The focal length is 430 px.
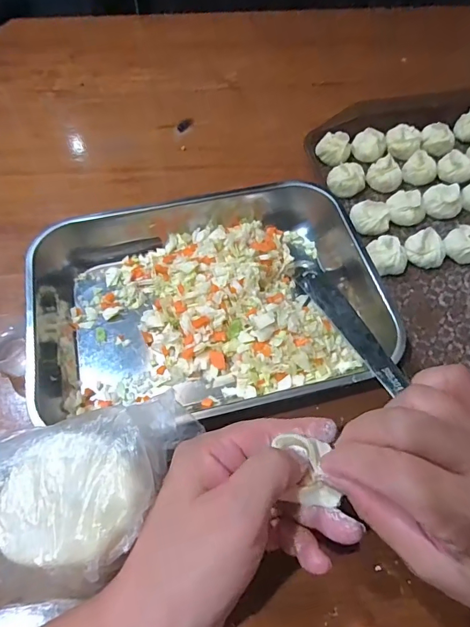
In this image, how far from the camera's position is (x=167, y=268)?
355 millimetres

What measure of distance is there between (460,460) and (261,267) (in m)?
0.20

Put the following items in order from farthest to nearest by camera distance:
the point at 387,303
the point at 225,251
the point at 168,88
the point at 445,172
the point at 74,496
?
the point at 168,88
the point at 445,172
the point at 225,251
the point at 387,303
the point at 74,496

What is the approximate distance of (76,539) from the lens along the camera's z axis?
18.2 centimetres

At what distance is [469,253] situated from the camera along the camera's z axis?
35.6 cm

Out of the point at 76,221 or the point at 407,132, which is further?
the point at 407,132

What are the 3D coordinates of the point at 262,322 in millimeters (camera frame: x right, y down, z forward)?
(20, 6, 303)

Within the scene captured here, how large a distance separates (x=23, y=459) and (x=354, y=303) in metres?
0.24

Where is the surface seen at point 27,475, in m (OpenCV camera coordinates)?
(-0.097, 0.076, 0.201)

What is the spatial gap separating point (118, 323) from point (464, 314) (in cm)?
27.7

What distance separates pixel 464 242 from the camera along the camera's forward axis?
358 millimetres

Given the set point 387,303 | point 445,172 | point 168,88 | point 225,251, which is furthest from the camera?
point 168,88

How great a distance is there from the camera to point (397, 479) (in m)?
0.18

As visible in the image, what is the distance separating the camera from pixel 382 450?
7.34 inches

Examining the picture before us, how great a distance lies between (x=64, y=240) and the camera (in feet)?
1.13

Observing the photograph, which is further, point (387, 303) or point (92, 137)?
point (92, 137)

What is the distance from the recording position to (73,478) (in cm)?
19.6

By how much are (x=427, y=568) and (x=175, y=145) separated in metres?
0.41

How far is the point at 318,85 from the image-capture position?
1.663ft

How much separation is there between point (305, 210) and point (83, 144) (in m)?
0.24

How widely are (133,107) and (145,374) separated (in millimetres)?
332

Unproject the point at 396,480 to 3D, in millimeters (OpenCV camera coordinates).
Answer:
(67, 69, 177)

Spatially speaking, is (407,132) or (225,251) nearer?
(225,251)
